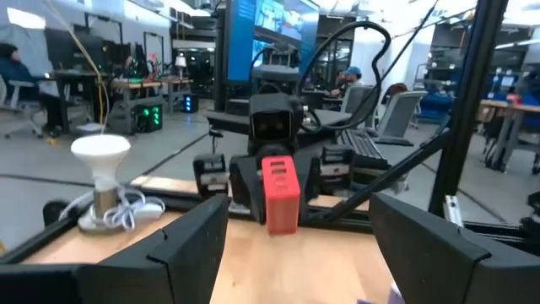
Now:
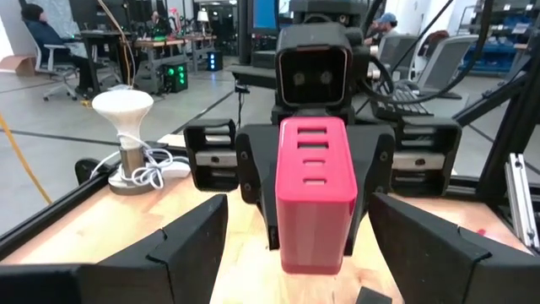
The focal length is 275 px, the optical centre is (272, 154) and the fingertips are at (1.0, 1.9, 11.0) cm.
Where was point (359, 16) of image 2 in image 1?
[295, 82]
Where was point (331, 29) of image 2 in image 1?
[280, 99]
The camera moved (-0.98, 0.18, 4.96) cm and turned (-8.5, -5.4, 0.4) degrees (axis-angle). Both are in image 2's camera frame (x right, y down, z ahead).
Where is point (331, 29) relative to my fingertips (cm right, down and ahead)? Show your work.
Same point in image 1: (280, 99)
Lens distortion: small
Corrected for the turn = (280, 99) rotated by (8.5, 5.4, -0.4) degrees = (306, 54)
Shift in x = 306 - 331 = -25 px
Pixels from centre = 306 - 272 = 34 px
Depth = (focal length × move right - pixels from centre × move ahead) / shift = (275 × (-0.98) - 34 × 4.96) / (-25) = (-269.5 - 168.64) / (-25) = -438.14 / (-25) = 17.5 cm
Right of the camera = (x - centre x) × depth / focal length = (331 - 272) × 17.5 / 275 = 3.8 cm
Down from the camera = (y - centre y) × depth / focal length = (29 - 154) × 17.5 / 275 = -8.0 cm
From the fingertips = (right, down, depth) - fingertips = (3.8, -8.0, 17.5) - (1.0, 1.9, 11.0) = (2.8, -9.9, 6.5) cm
Between the fingers? no
